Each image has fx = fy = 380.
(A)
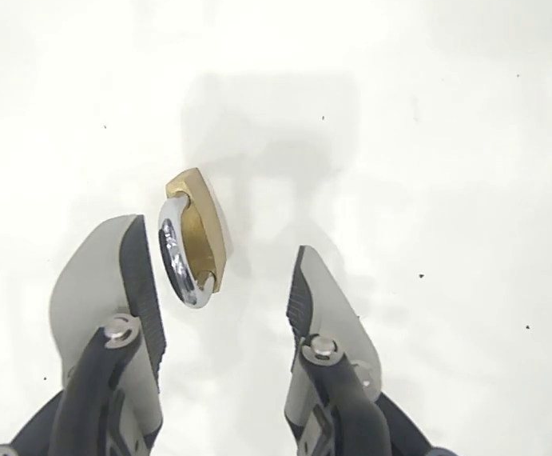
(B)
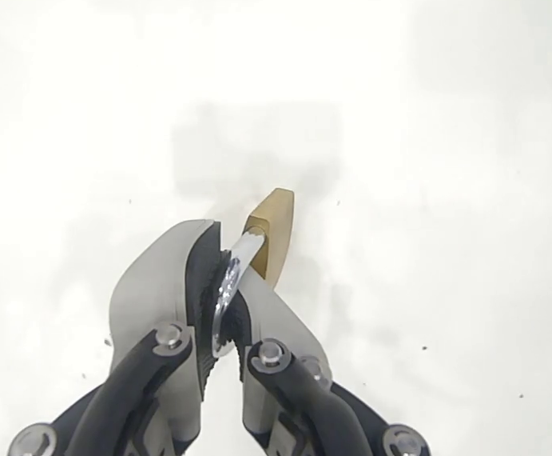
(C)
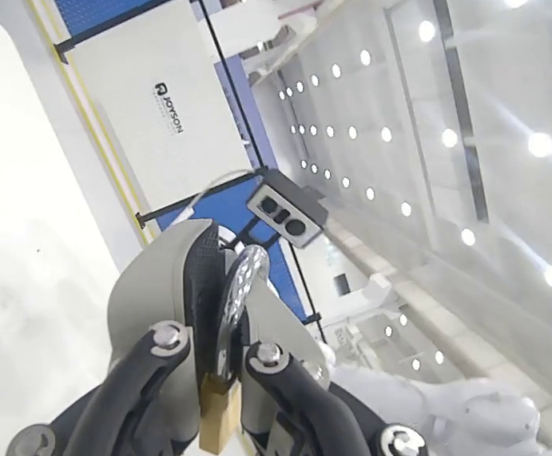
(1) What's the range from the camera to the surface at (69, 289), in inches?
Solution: approximately 18.8 inches
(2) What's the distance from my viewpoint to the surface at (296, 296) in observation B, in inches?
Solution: approximately 7.0 inches
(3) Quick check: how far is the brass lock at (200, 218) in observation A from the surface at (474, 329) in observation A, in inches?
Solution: approximately 5.5 inches
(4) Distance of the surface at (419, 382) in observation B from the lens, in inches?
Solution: approximately 7.5 inches
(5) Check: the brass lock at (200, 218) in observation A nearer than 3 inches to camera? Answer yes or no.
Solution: no
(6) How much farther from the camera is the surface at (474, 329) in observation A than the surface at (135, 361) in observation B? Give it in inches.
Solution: 4.3 inches
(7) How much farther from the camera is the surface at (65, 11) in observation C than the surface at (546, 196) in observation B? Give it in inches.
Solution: 106.1 inches
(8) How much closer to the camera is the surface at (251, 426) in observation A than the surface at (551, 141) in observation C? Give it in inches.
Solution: 188.5 inches
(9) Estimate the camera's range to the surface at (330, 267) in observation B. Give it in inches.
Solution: approximately 6.9 inches
